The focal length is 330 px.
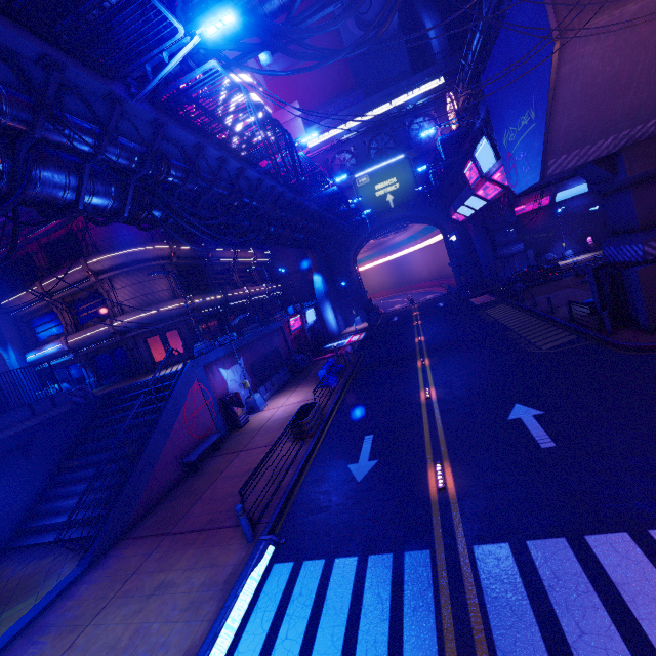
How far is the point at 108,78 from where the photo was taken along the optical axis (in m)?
7.87

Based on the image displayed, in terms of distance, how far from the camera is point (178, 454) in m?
15.0

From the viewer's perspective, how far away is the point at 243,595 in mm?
7523

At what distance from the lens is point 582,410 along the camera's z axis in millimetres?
10250

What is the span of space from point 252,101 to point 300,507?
12635 millimetres

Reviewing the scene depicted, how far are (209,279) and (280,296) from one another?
15343mm

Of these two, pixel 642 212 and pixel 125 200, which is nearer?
pixel 125 200

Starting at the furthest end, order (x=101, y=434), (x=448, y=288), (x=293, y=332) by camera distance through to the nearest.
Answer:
1. (x=448, y=288)
2. (x=293, y=332)
3. (x=101, y=434)

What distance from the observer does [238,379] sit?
21.4 m

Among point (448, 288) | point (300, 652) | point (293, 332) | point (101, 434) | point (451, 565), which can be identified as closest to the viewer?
point (300, 652)

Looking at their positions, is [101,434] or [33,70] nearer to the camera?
[33,70]

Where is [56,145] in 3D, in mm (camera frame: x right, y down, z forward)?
(-6428, -4338, 7777)

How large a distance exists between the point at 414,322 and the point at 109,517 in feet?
94.5

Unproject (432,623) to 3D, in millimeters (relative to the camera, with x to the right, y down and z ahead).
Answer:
(1831, 5205, 5773)

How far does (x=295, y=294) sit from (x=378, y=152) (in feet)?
71.6

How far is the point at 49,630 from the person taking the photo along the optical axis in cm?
838

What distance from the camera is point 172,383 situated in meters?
16.4

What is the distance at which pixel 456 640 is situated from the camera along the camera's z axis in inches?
213

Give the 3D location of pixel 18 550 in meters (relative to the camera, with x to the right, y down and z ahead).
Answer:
(-12.25, 8.84, 13.00)

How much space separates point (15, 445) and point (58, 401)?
2.64m

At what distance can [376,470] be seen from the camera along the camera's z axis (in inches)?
424

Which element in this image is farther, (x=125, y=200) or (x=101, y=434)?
(x=101, y=434)

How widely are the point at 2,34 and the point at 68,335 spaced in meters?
25.3
